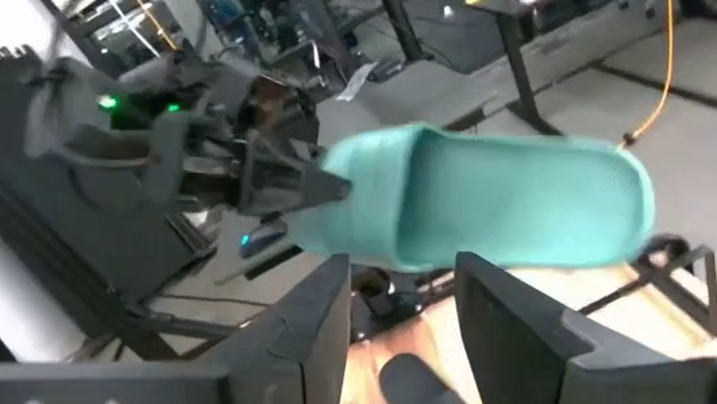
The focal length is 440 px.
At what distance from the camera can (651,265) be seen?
602mm

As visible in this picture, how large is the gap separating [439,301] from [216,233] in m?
3.027

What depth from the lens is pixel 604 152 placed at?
23.4cm

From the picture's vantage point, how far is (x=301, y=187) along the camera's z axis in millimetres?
315

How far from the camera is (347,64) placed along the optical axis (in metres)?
1.006

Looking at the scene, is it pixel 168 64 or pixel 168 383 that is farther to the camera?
pixel 168 64

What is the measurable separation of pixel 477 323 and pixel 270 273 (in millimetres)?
1035

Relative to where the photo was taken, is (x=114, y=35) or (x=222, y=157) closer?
(x=222, y=157)

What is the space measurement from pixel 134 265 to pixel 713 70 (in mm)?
3785

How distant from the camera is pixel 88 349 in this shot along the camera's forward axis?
3024 millimetres

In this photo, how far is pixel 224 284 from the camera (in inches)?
40.88

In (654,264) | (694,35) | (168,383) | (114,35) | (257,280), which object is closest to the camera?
(168,383)

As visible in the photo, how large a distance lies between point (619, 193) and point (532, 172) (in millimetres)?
48

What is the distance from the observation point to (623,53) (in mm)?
2992

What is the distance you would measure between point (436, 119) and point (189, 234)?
2.762 metres

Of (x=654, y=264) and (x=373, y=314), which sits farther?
(x=373, y=314)

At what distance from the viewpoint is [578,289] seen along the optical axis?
643mm

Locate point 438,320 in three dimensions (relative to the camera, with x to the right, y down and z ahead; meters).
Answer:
(0.131, 0.195, 0.720)

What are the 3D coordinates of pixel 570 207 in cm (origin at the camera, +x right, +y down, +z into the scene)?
(12.3, 0.3, 25.1)

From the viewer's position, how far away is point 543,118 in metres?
2.778

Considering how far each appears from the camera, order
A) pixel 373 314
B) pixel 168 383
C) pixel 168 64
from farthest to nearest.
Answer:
pixel 373 314 → pixel 168 64 → pixel 168 383

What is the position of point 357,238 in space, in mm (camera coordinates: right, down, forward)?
(-1, 27, 328)

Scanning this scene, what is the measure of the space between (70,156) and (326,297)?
297mm
